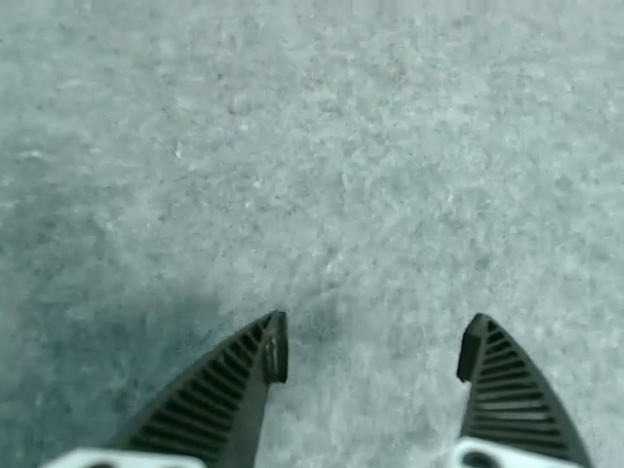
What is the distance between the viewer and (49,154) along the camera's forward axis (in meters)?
0.181

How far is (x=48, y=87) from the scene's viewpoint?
194 mm

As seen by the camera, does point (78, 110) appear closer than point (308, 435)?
No

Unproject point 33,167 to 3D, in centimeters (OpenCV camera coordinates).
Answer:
(-11.7, -2.7, 17.8)

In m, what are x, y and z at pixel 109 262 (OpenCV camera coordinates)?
(-0.081, 0.011, 0.167)

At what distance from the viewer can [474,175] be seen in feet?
0.661

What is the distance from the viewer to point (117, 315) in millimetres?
160

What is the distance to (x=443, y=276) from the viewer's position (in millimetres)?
179

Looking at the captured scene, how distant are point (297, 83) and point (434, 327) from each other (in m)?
0.128

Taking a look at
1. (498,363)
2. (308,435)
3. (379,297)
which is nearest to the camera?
(498,363)

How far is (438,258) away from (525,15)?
6.63 inches

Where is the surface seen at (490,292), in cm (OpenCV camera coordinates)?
(6.7, 2.4, 17.9)

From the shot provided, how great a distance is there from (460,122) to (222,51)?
0.121 m

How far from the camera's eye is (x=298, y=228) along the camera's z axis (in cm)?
18.1

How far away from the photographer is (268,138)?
0.645 ft

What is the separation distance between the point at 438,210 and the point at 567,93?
10.8 cm

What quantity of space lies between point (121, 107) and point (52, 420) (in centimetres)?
12.7

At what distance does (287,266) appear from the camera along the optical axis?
0.174 m

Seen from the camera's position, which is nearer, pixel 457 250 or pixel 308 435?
pixel 308 435

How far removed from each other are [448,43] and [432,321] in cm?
15.3

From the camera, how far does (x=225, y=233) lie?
0.579ft

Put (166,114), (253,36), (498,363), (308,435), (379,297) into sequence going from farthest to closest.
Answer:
1. (253,36)
2. (166,114)
3. (379,297)
4. (308,435)
5. (498,363)

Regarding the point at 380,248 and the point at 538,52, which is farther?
the point at 538,52
